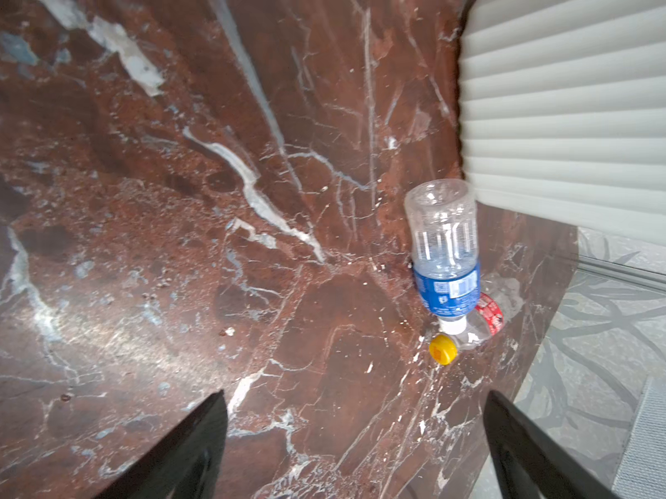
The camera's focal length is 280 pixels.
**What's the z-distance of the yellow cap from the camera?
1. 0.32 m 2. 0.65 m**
1

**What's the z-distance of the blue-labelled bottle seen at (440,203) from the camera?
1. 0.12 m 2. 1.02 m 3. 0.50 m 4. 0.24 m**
4

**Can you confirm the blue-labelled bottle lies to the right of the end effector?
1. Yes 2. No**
1

